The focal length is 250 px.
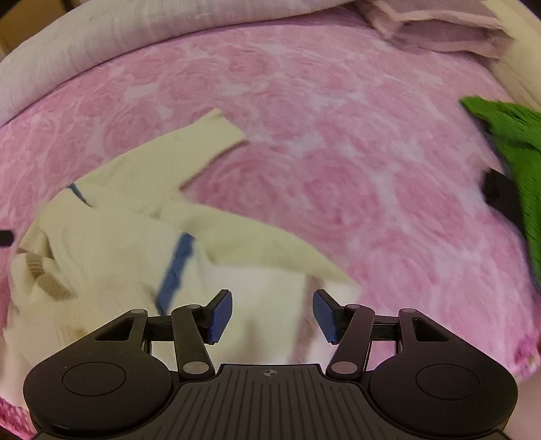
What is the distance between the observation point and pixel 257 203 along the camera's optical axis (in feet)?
0.992

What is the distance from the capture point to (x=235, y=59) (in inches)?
15.40

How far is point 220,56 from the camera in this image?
0.400 m

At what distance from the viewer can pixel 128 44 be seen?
0.434 metres

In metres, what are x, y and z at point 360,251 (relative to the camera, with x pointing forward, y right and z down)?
(0.275, 0.113, 0.019)

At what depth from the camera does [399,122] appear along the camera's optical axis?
32.7 centimetres

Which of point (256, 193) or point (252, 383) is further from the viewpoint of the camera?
point (256, 193)

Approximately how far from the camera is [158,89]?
1.266 feet

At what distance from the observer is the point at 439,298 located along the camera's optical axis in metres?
0.248

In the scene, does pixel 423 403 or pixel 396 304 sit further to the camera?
pixel 396 304

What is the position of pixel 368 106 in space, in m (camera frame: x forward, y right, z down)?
(0.338, 0.168, -0.204)

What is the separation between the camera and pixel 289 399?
0.155 feet

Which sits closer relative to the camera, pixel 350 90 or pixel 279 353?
pixel 279 353

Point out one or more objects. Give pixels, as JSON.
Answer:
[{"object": "folded mauve cloth", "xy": [436, 26]}]

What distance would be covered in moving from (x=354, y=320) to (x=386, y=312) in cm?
20.7

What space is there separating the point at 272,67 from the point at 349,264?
35.4 cm

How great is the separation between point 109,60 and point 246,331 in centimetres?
72.2

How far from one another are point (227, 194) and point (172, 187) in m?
0.075
